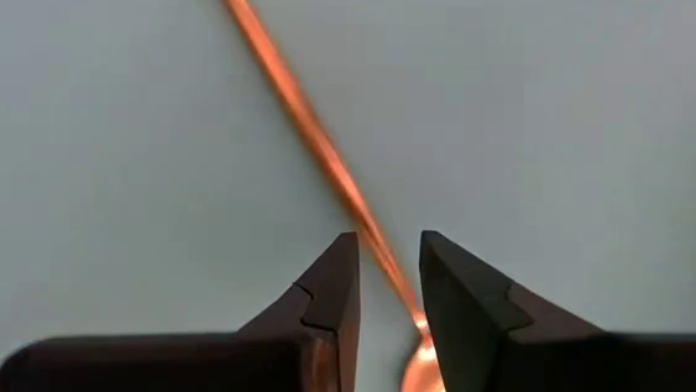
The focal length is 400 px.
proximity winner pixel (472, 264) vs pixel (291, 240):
pixel (472, 264)
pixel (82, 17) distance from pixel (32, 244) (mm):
65
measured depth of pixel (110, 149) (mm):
114
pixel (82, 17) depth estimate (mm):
107
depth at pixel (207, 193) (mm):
122
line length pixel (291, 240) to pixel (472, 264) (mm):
63
